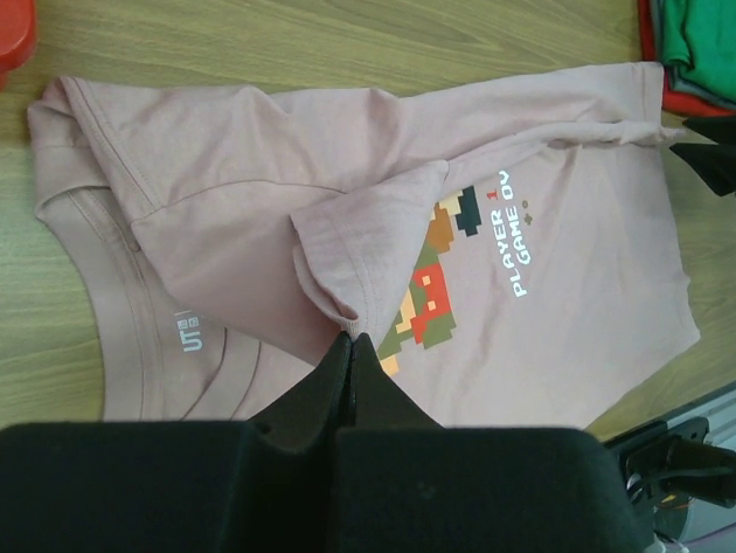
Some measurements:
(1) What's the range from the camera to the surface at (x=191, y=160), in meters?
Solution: Roughly 0.258 meters.
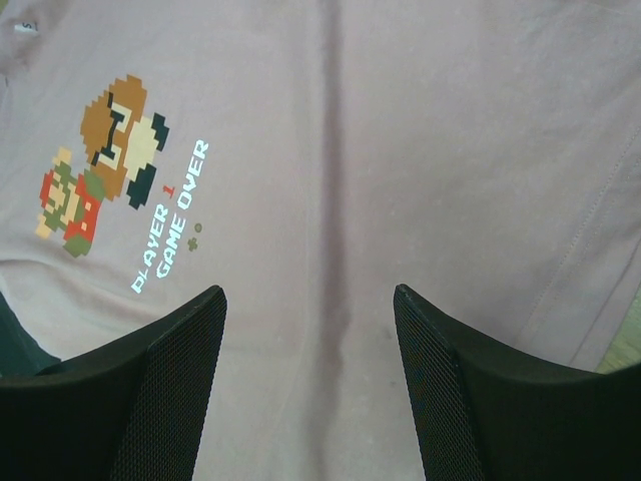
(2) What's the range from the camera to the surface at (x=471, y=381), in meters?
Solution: Roughly 0.072 meters.
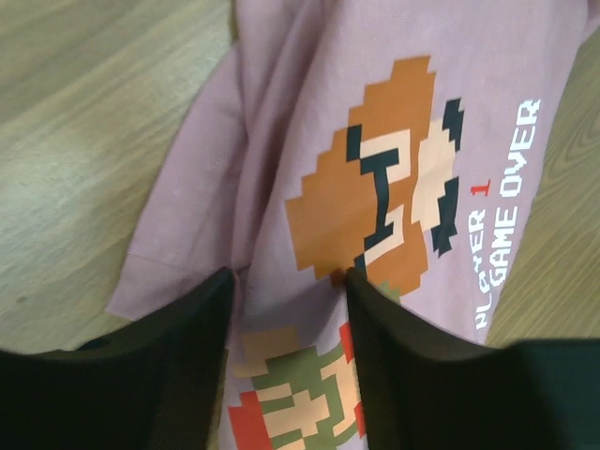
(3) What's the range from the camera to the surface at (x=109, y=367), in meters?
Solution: Roughly 0.054 meters.
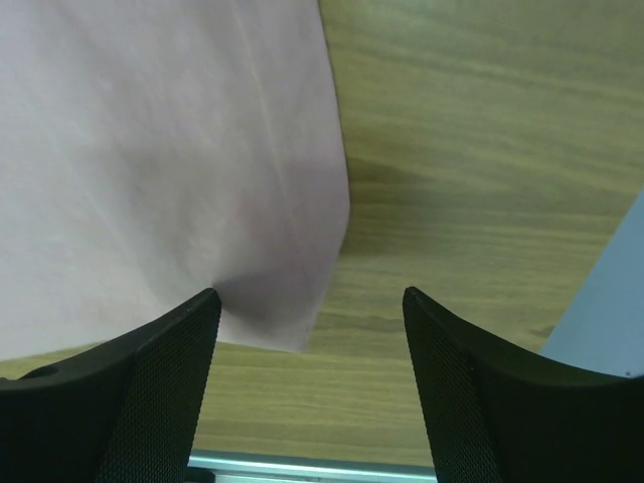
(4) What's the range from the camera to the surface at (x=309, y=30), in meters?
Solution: Roughly 0.126 meters.
